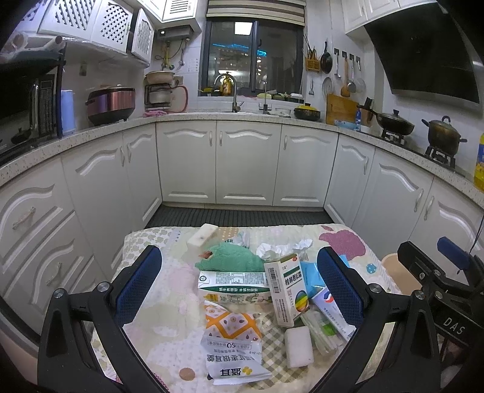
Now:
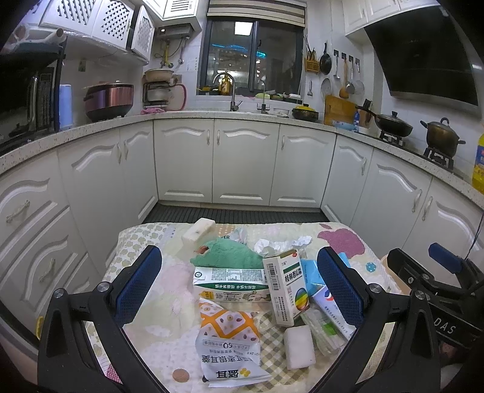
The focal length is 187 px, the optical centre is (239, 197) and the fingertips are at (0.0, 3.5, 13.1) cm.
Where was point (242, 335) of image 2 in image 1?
[245, 335]
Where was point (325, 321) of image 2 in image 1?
[324, 322]
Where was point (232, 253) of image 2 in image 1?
[235, 257]
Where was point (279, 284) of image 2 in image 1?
[279, 287]
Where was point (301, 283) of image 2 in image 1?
[301, 285]
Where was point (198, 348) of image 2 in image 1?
[203, 347]
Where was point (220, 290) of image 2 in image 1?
[224, 293]
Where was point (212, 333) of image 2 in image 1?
[217, 334]
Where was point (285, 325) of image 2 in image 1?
[285, 326]
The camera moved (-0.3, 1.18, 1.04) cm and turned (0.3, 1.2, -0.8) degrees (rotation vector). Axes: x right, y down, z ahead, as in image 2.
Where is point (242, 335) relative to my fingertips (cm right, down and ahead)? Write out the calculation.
Same point in image 1: (245, 335)
Lens distortion: too large to triangulate
Estimated depth ~ 18.9 cm
Right of the camera ~ 0.4 cm
Down from the camera ~ 17.4 cm
From the fingertips = (right, down, depth) - fingertips = (0.4, 17.4, 18.9) - (0.0, 3.5, 13.1) = (0.4, 13.9, 5.8) cm
Between the fingers? no
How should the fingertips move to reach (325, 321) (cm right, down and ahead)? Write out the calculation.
Same point in image 1: (324, 322)
Lens distortion: too large to triangulate
Estimated depth ~ 19.6 cm
Right of the camera ~ 11.9 cm
Down from the camera ~ 17.2 cm
From the fingertips = (right, down, depth) - fingertips = (11.9, 17.2, 19.6) - (0.0, 3.5, 13.1) = (11.9, 13.7, 6.5) cm
Between the fingers? no
